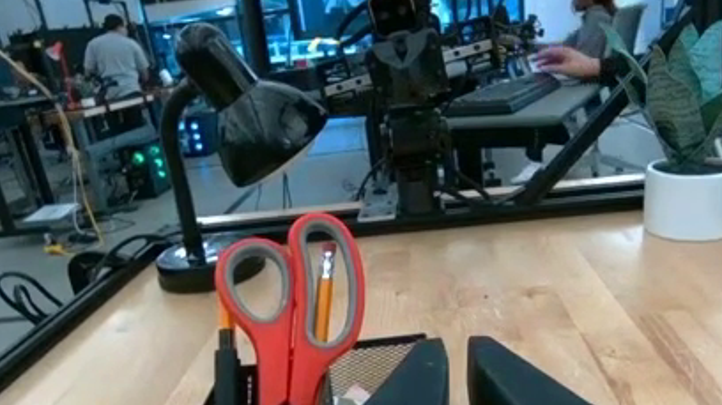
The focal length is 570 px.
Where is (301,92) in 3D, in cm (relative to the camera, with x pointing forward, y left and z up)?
(61.2, 6.0, 11.2)

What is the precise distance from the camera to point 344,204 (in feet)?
2.807

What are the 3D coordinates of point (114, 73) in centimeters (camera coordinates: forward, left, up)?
(458.2, 187.0, 97.2)

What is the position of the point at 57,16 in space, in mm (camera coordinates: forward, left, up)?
(4821, 2392, 1457)

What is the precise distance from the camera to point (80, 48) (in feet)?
15.138

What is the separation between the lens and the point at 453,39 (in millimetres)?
599

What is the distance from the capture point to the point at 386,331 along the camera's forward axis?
1.658 feet

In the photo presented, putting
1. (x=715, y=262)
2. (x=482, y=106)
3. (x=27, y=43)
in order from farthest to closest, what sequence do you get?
1. (x=27, y=43)
2. (x=482, y=106)
3. (x=715, y=262)

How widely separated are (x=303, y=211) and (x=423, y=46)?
374mm

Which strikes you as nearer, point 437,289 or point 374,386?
point 374,386

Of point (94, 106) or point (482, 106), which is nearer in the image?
point (482, 106)

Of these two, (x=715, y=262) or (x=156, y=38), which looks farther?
(x=156, y=38)

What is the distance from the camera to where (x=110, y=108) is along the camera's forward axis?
438.1 centimetres

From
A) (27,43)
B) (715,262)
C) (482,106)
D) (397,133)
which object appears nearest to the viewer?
(715,262)

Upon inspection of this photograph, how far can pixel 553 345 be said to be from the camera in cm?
44.1

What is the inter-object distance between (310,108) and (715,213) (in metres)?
0.447

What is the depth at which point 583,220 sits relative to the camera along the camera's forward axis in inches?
28.00

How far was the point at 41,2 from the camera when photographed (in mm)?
4773

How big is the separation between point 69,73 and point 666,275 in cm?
468.3

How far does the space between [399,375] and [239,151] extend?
0.548 metres

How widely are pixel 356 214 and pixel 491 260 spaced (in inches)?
9.74

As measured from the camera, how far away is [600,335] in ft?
1.460

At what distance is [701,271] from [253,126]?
18.26 inches
